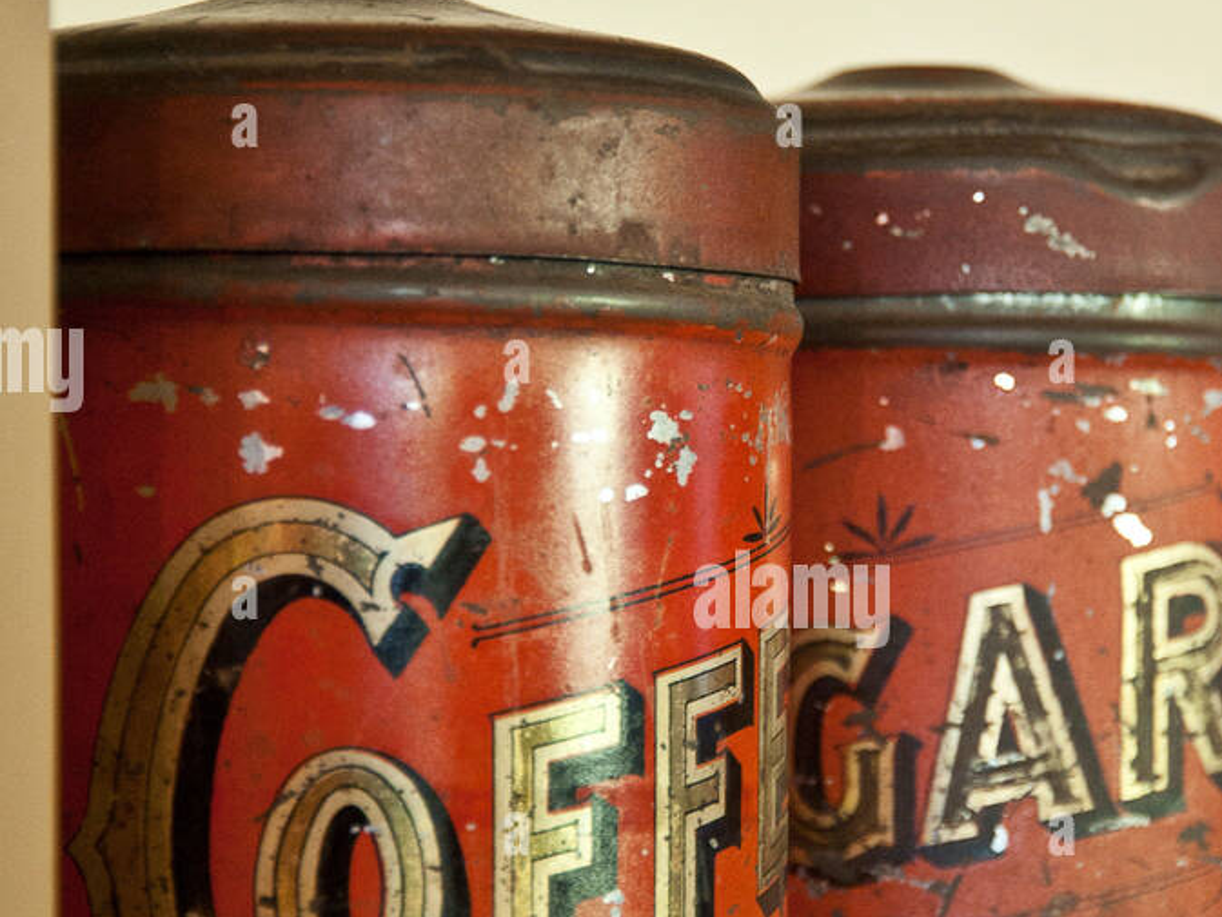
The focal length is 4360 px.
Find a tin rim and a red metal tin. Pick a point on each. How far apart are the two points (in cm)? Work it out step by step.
Tin rim: pixel (443, 289), depth ≈ 56.9 cm
Red metal tin: pixel (413, 807), depth ≈ 56.9 cm
Offset in the image plane ≈ 6.8 cm
Depth offset = 56.9 - 56.9 = 0.0 cm
Total distance = √(offset in the image plane² + depth offset²) = √(6.8² + 0.0²) = 6.8 cm
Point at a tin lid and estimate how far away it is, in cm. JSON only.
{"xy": [413, 135], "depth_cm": 56.9}
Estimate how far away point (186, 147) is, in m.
0.571
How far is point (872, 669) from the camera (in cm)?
65.2
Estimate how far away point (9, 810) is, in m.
0.532
